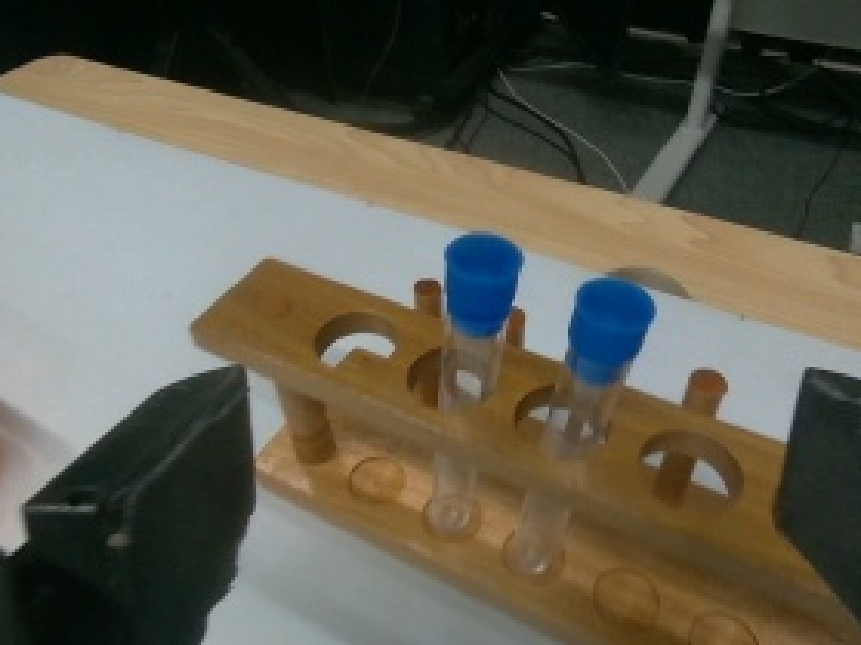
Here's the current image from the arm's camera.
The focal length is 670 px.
I want to know how far the test tube seen at 612,319 is from the camera.
=> roughly 5.2 inches
Please report the distance between the lens and the blue cap seen at 486,257.
=> roughly 5.5 inches
How much does the blue cap seen at 486,257 measure along its longest side?
=> roughly 0.8 inches
